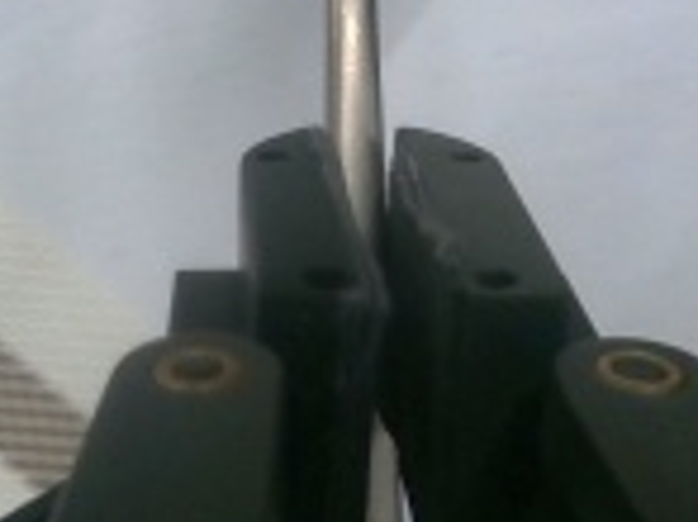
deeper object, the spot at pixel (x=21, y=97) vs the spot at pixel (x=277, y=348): spot at pixel (x=21, y=97)
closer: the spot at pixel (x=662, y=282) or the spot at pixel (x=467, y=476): spot at pixel (x=467, y=476)
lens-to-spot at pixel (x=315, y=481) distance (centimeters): 8.6
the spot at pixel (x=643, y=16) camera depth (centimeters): 16.7
